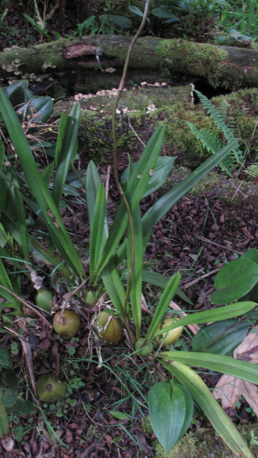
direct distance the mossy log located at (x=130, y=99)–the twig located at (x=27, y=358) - 113 cm.
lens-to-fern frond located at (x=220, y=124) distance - 151 cm.
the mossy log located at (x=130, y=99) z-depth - 158 cm.
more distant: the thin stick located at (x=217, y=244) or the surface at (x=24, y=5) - The surface at (x=24, y=5).
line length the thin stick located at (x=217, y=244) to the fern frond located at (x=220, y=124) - 52 cm.
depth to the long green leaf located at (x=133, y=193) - 91 cm.
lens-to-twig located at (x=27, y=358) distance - 97 cm.
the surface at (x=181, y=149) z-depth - 152 cm.
